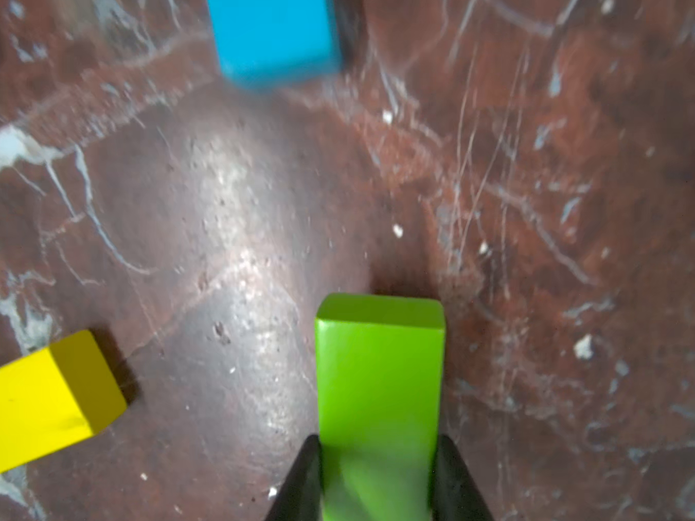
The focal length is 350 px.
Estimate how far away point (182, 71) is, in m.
0.103
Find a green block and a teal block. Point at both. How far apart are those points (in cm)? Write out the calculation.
Green block: at (379, 368), depth ≈ 7.8 cm
Teal block: at (272, 5), depth ≈ 8.4 cm
Offset in the image plane ≈ 8.4 cm
Depth offset = 8.4 - 7.8 = 0.6 cm
Distance = √(offset in the image plane² + depth offset²) = √(8.4² + 0.6²) = 8.4 cm
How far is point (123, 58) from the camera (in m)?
0.105
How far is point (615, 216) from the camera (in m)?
0.098
